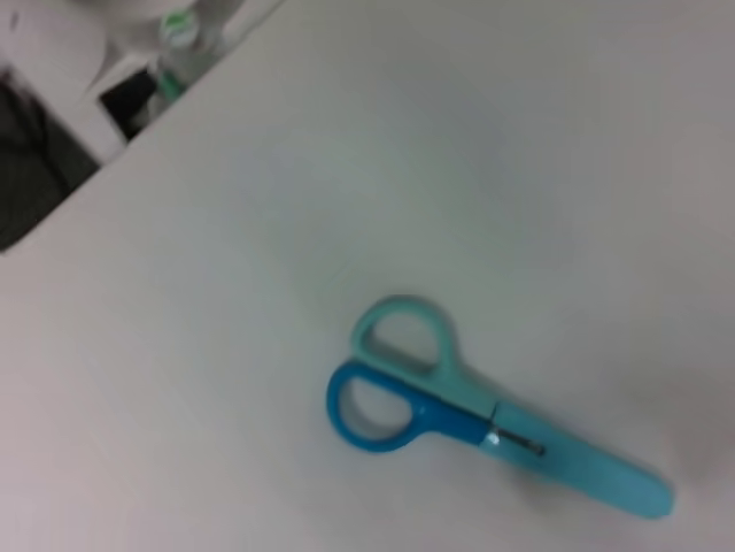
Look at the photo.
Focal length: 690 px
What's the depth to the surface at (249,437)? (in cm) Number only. 24.1
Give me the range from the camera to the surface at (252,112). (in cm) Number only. 24.0
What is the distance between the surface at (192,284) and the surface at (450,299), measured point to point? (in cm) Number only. 8.9
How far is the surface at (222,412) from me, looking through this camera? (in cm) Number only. 24.1
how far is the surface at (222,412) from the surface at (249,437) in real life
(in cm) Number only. 1.3
